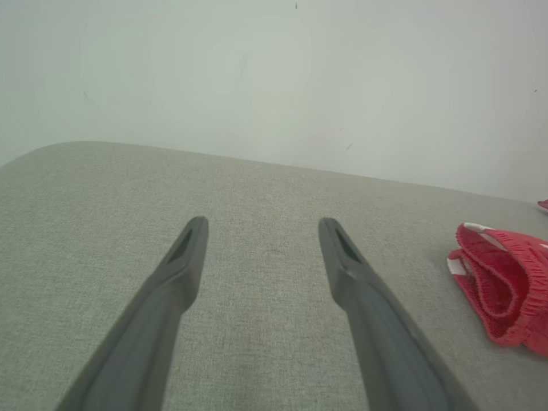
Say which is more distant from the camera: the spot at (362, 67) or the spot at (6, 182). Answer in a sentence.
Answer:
In terms of distance to the camera, between the spot at (362, 67) and the spot at (6, 182) the larger belongs to the spot at (362, 67).
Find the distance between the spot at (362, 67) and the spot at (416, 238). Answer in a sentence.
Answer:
Taking depth into account, the spot at (362, 67) and the spot at (416, 238) are 41.1 cm apart.
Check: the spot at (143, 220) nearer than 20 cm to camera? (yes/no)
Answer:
No.
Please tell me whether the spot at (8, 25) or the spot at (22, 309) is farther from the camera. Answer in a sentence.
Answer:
Comparing the spot at (22, 309) and the spot at (8, 25), the more distant object is the spot at (8, 25).
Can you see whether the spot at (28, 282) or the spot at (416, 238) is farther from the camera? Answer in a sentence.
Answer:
Comparing the spot at (28, 282) with the spot at (416, 238), the object at greater depth is the spot at (416, 238).
